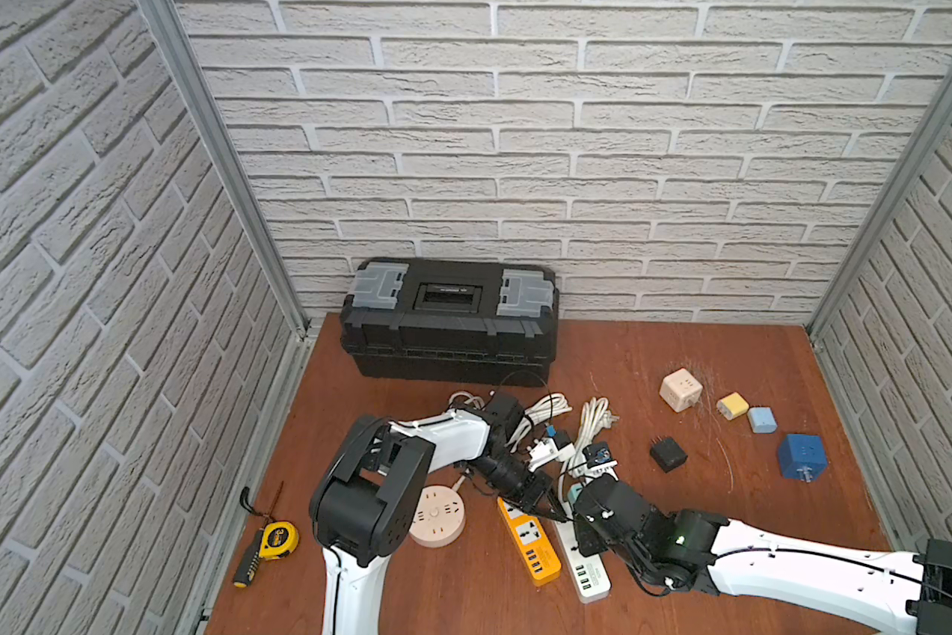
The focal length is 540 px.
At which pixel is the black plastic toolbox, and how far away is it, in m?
(443, 322), 1.000 m
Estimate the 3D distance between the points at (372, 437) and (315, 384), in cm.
62.4
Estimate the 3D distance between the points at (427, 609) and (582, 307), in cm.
71.6
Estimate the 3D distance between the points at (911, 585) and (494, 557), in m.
0.60
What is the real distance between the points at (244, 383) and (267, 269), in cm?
24.2
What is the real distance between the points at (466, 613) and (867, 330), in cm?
94.2
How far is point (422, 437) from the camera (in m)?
0.60
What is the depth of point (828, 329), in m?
1.24
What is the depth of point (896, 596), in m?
0.45
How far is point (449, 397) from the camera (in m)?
1.08
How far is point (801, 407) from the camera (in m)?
1.10
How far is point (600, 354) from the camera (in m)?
1.18
